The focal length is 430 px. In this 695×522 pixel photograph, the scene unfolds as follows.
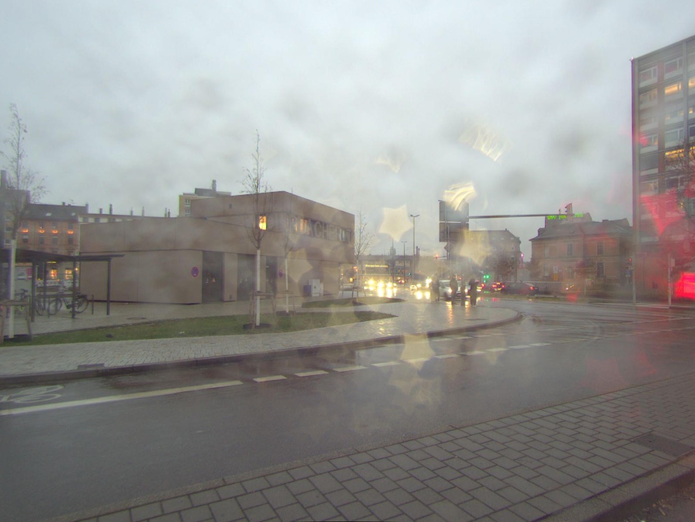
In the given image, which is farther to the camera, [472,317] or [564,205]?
[564,205]

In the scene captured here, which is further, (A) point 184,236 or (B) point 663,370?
(B) point 663,370

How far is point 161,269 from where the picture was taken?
2354 cm

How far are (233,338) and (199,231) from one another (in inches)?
604

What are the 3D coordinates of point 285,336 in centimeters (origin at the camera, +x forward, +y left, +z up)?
(993, 145, -168)

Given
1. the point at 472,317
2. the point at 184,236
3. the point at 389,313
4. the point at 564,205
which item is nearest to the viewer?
the point at 472,317

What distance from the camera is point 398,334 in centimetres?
1048

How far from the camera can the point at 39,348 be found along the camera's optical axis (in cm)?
887

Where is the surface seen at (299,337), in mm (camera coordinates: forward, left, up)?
(9860, 1121, -1695)

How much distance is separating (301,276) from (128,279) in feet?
42.3

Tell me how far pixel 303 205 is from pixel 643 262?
52824 mm

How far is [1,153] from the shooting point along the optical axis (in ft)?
35.9

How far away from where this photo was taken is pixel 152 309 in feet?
63.8

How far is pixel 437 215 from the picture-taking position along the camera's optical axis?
85.9 feet

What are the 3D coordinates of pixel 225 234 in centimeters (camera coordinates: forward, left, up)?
(2560, 732, 151)

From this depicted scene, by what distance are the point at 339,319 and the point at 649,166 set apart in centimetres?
7752

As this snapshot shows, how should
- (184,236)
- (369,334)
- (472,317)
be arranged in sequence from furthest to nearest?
(184,236) > (472,317) > (369,334)

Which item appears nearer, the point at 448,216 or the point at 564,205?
the point at 448,216

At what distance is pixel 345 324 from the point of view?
41.3ft

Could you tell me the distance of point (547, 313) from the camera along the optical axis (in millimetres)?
58582

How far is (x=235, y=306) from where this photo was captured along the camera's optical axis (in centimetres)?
2159

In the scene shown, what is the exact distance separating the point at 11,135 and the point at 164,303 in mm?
12730

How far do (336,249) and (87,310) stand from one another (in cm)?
2359
